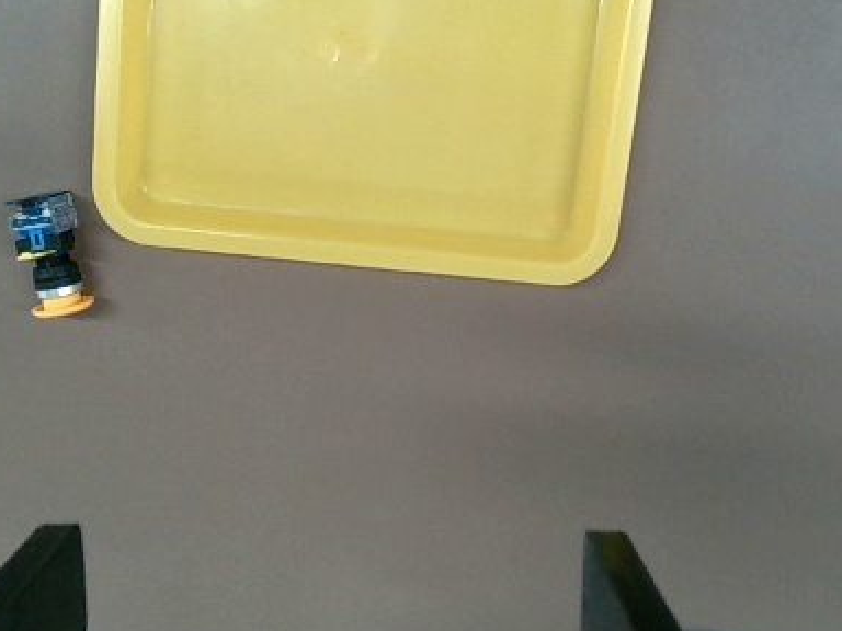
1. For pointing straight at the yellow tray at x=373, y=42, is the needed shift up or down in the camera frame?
up
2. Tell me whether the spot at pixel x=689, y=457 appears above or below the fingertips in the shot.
above
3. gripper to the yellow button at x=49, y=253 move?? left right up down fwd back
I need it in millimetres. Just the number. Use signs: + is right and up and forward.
-207, +8, +379
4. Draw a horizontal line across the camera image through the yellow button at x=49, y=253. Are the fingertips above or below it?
below
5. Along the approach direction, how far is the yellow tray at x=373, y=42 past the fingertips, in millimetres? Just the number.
399
